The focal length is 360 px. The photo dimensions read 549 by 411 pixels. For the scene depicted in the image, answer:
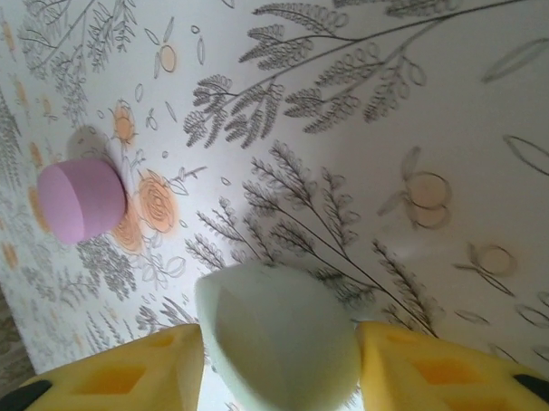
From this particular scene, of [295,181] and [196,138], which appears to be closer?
[295,181]

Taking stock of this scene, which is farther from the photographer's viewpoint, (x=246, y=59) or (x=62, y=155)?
(x=62, y=155)

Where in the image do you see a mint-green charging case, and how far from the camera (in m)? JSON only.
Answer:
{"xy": [277, 345], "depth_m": 0.078}

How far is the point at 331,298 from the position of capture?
3.76 inches

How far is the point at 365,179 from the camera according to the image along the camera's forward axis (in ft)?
0.294

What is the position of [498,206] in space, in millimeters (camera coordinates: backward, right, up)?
(-72, 46, 0)

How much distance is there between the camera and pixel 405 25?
0.240ft

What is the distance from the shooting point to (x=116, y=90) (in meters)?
0.156

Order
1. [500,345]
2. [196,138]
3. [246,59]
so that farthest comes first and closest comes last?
[196,138]
[246,59]
[500,345]

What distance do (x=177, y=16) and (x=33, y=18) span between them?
0.128m

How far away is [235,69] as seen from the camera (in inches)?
4.22

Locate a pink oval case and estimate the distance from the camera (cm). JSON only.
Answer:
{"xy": [81, 200], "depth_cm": 15.8}

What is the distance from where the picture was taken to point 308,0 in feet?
0.280

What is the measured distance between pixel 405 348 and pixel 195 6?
11.3cm

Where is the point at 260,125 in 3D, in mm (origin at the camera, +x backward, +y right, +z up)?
(-107, -4, 24)

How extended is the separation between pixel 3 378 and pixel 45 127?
606 mm

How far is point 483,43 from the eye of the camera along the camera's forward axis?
0.215ft

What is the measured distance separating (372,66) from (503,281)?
5.5cm

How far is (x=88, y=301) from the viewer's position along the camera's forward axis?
0.275 metres
